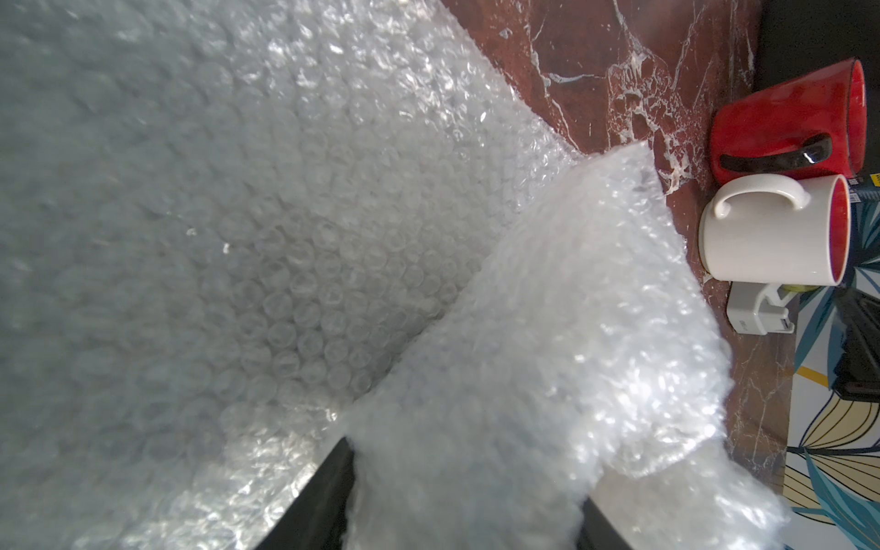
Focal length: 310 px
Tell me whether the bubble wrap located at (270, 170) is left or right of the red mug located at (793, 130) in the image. left
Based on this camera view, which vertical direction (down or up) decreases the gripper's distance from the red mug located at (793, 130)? up
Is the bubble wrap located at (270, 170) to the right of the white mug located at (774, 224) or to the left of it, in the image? left
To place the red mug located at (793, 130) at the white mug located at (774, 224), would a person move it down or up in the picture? down
